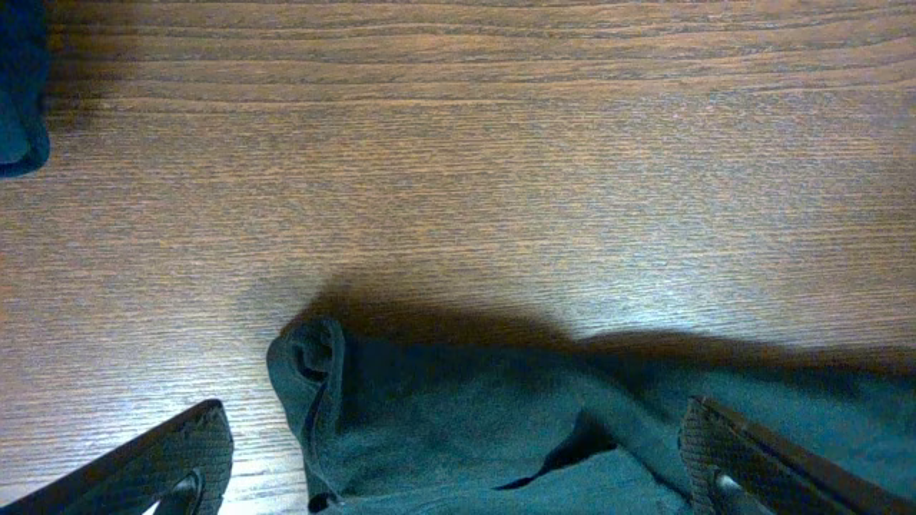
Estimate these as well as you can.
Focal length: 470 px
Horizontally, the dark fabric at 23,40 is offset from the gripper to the left.
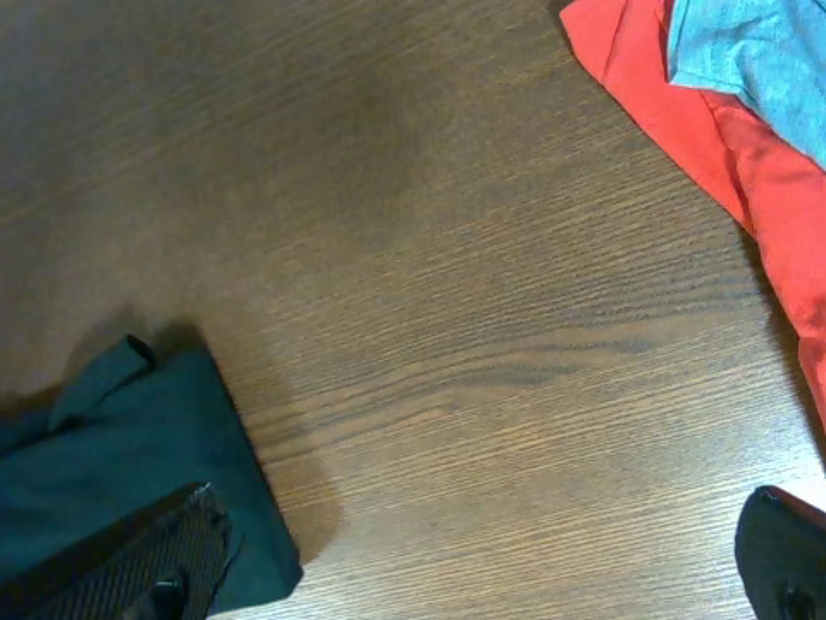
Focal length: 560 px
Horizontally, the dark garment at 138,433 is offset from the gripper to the left.
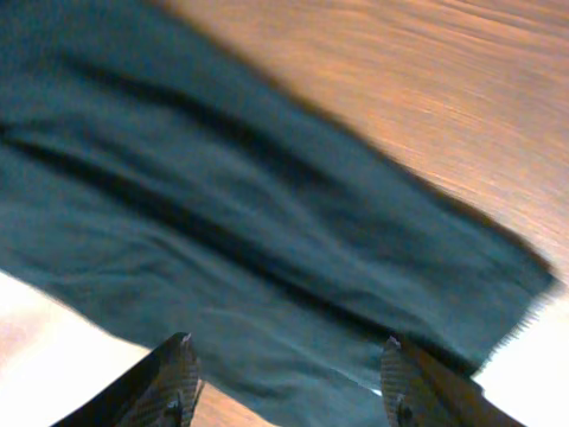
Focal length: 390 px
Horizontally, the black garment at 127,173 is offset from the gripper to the left.
